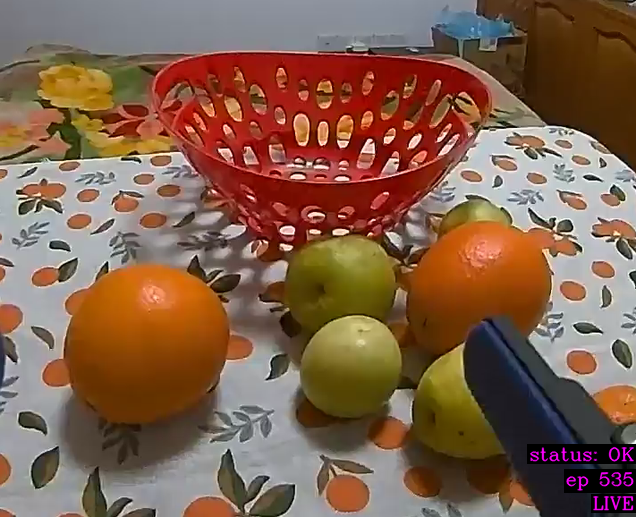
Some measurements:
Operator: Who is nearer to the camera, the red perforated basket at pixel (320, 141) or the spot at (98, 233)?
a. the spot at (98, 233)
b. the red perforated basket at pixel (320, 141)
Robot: a
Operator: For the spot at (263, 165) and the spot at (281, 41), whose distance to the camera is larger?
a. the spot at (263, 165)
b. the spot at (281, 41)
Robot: b
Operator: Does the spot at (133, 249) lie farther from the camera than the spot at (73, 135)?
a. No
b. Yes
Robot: a
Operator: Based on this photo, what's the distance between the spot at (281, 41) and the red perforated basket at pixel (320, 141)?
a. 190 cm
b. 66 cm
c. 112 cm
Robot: a
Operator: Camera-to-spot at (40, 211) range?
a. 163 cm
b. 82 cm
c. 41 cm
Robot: c
